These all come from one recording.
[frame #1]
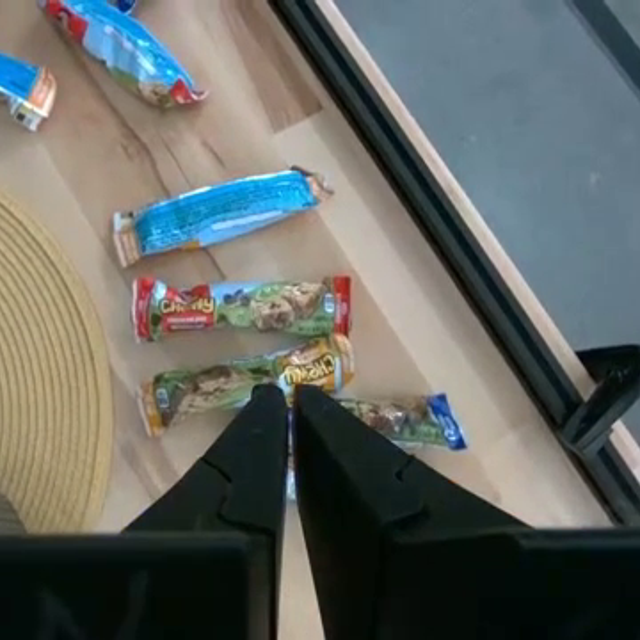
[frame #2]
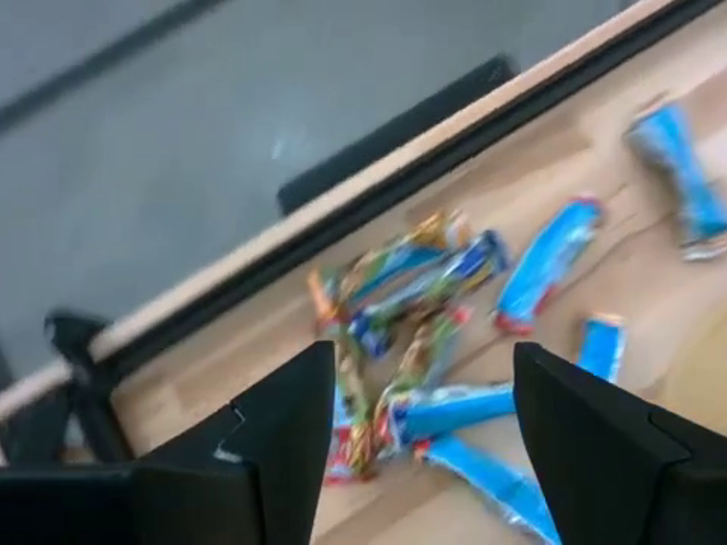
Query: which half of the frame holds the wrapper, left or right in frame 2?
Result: Right.
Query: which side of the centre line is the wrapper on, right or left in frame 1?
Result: Left.
